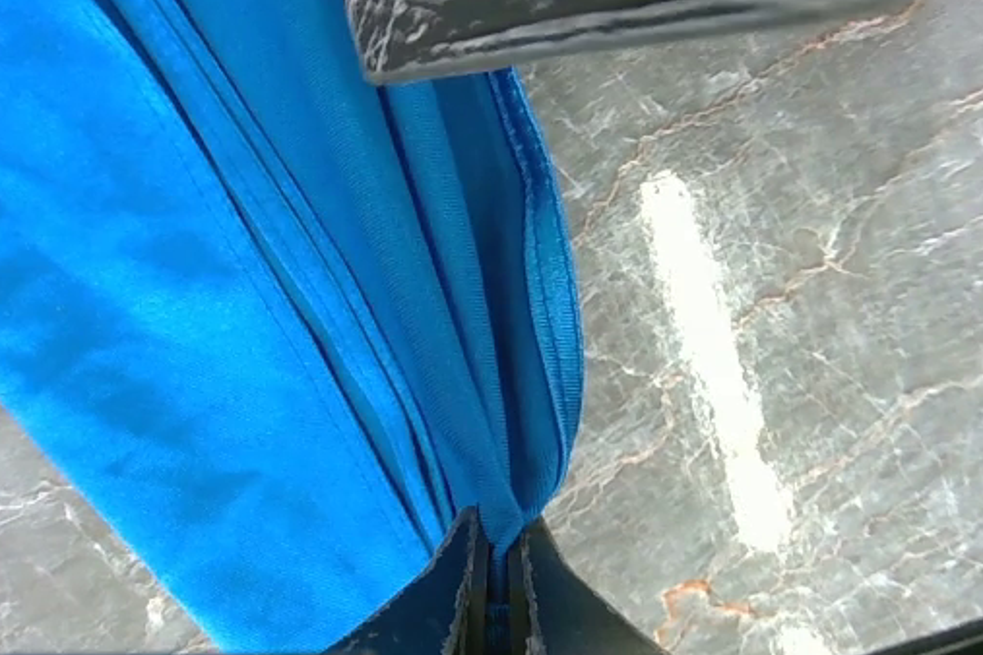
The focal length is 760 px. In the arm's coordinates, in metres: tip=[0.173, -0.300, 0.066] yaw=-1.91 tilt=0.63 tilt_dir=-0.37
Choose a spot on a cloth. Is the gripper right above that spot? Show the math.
Cloth: at (258, 283)
Spot straight below the gripper: (499, 478)
Offset right in the picture ≈ -0.057 m
Offset up in the picture ≈ 0.045 m
Picture right, in the arm's axes = (cos(yaw), sin(yaw)) = (cos(-1.91), sin(-1.91)) = (-0.333, -0.943)
Picture up, in the arm's axes = (-sin(yaw), cos(yaw)) = (0.943, -0.333)
Move = offset right × picture right + offset up × picture up = -0.057 × (-0.333, -0.943) + 0.045 × (0.943, -0.333) = (0.061, 0.039) m
Goal = tip + move = (0.173, -0.300) + (0.061, 0.039) = (0.234, -0.261) m
Distance to move = √(0.061² + 0.039²) = 0.072 m
Lined up (within 0.02 m)? 0.072 ≥ 0.02, so no
